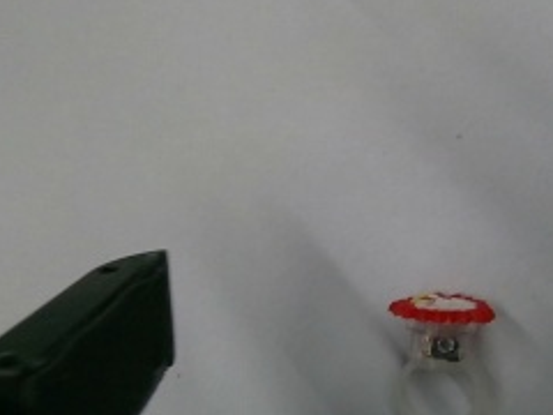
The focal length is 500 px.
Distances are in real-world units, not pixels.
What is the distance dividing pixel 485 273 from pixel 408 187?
0.031 m

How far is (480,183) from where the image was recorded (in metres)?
0.128

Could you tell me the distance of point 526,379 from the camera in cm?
11.0

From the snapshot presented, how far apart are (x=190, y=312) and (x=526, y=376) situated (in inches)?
3.58

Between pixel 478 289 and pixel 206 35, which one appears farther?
pixel 206 35

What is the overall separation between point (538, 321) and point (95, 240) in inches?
5.11

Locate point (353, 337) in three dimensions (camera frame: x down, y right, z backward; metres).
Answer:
(0.034, 0.020, -0.127)

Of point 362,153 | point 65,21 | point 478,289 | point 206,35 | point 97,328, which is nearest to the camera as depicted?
point 97,328

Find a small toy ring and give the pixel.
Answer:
[438,360]

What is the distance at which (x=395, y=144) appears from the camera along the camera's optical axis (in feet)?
0.460

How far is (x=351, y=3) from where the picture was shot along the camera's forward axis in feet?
0.526

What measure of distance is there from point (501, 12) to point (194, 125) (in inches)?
3.91

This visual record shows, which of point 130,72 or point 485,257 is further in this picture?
point 130,72

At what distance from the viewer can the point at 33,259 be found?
0.169 metres

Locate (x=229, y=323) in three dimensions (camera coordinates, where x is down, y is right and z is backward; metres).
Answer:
(0.032, -0.013, -0.140)

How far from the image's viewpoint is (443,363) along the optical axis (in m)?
0.117

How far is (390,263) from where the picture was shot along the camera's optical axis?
0.426 feet

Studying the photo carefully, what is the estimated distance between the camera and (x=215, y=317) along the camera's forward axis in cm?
14.2
